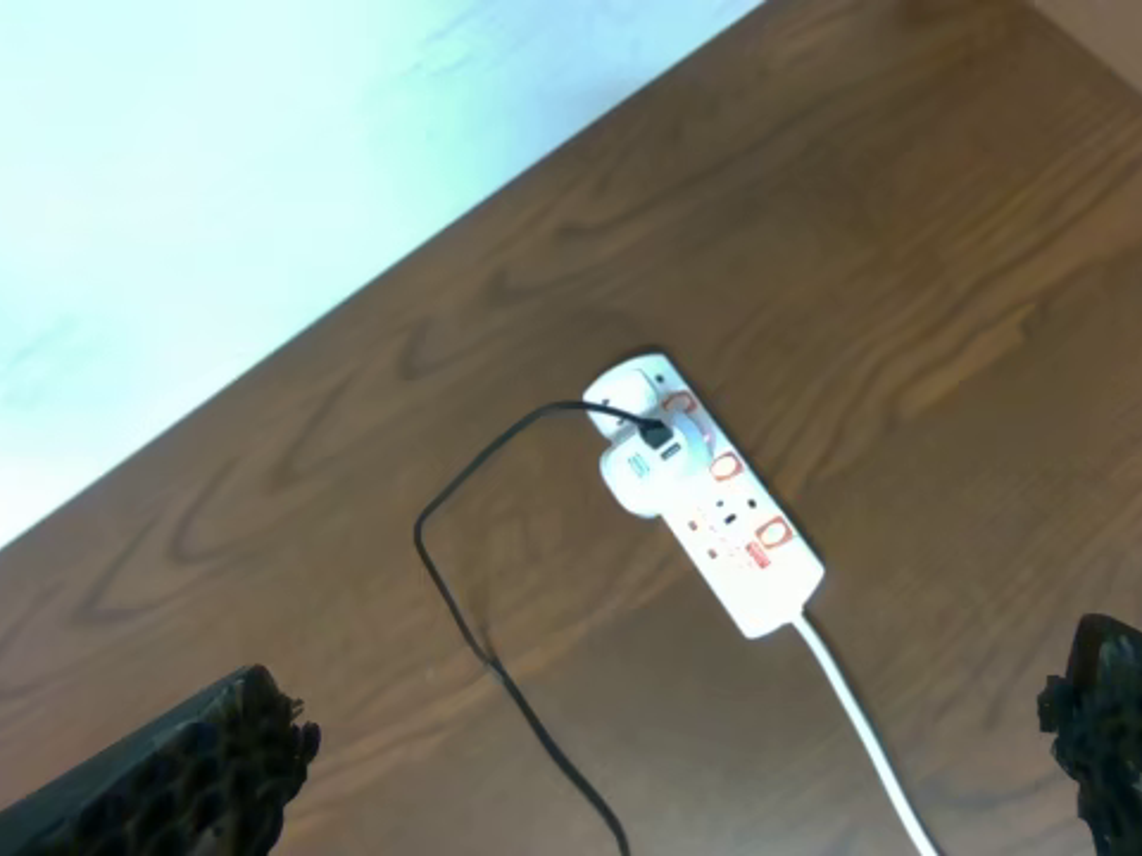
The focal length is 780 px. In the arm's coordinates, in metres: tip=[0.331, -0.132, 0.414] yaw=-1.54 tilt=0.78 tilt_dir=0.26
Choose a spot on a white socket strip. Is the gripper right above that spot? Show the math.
White socket strip: pixel (753, 555)
Going straight down, the gripper lands at: (800, 691)
Offset right in the image ≈ -0.024 m
Offset up in the image ≈ 0.083 m
Image right, in the arm's axes = (cos(yaw), sin(yaw)) = (cos(-1.54), sin(-1.54)) = (0.031, -1.000)
Image up, in the arm's axes = (-sin(yaw), cos(yaw)) = (1.000, 0.031)
Move = offset right * image right + offset up * image up = -0.024 * (0.031, -1.000) + 0.083 * (1.000, 0.031) = (0.082, 0.027) m
Goal = tip + move = (0.331, -0.132) + (0.082, 0.027) = (0.413, -0.105) m
Distance to move = sqrt(0.082^2 + 0.027^2) = 0.086 m
Lined up (within 0.02 m)? 0.086 >= 0.02, so no
